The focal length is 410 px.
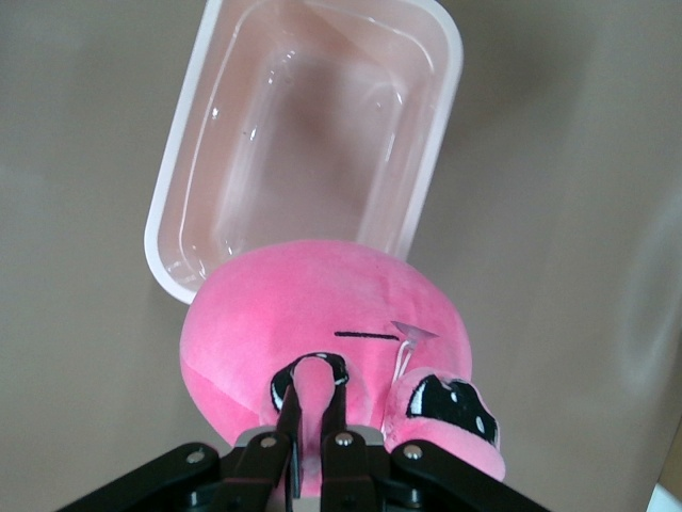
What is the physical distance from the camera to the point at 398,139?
505 millimetres

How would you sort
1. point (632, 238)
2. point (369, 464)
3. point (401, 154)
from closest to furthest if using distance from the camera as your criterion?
point (369, 464) → point (401, 154) → point (632, 238)

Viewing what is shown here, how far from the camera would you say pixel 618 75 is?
51.6 cm

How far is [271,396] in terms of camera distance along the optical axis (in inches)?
6.81

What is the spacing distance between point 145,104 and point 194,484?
50.7 centimetres

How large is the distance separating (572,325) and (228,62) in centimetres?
51.6

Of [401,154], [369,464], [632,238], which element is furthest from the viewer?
[632,238]

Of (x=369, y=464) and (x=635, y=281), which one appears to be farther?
(x=635, y=281)

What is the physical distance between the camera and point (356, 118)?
50.7cm

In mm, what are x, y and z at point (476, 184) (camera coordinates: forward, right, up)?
(516, 167, 92)

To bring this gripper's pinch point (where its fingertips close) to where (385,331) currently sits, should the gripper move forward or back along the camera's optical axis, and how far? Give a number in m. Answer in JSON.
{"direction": "forward", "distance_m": 0.040}

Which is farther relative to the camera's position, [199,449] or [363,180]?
[363,180]

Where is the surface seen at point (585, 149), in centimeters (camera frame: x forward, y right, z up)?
(51.8, 30.6, 13.7)

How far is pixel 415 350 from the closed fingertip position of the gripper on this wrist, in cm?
6.0

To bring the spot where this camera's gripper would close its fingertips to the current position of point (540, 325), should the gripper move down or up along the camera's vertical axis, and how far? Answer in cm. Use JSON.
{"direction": "down", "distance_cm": 2.8}

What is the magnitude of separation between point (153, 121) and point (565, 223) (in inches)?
20.82

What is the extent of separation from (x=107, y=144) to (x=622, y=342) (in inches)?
27.56

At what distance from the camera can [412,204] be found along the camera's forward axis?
374 mm

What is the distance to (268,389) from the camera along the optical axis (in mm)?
180

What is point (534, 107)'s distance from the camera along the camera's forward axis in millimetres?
513

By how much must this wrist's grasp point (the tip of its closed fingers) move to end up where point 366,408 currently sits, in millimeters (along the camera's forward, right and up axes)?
(6, 20, -2)

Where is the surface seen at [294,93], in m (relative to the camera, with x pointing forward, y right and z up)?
(0.503, -0.060, 0.201)

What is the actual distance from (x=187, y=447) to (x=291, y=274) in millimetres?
129

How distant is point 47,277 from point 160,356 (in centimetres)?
17.0

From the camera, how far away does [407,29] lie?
413 mm

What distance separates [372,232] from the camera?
1.653 feet
